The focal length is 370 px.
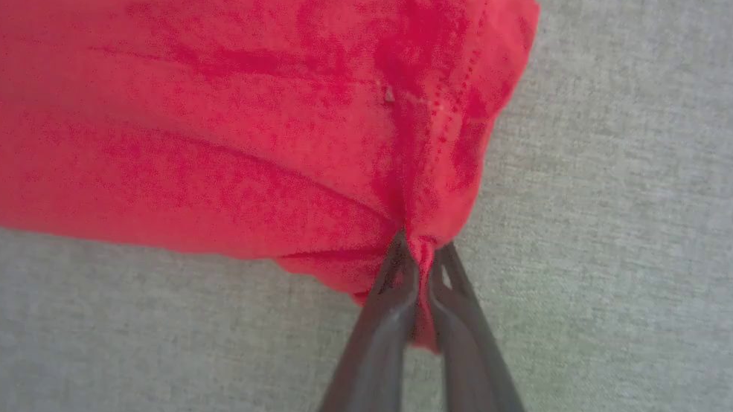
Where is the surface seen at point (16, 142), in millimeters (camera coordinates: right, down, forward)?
(-98, -18, 109)

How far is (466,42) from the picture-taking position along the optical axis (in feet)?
0.29

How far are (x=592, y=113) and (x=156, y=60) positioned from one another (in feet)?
0.39

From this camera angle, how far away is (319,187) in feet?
0.33

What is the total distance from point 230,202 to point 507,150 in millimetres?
77

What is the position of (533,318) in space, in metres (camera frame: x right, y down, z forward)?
(0.048, 0.032, 0.100)

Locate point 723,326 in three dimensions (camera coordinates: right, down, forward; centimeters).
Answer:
(10.5, 3.6, 9.4)

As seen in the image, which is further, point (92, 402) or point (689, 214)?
point (92, 402)

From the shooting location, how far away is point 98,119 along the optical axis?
106 mm

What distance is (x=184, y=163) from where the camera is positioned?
10.5 centimetres

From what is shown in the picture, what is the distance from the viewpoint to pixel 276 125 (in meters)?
0.10

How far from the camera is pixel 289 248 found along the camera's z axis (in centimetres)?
10.3

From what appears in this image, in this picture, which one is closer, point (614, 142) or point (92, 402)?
point (614, 142)

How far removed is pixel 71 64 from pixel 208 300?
0.244 feet

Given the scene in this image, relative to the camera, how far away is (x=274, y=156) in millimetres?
100

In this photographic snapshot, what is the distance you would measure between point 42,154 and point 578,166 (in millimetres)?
149

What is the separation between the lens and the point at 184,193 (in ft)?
0.34

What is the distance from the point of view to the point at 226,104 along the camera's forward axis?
0.10 metres

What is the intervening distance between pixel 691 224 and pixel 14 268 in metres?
0.20

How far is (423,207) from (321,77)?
0.04 metres
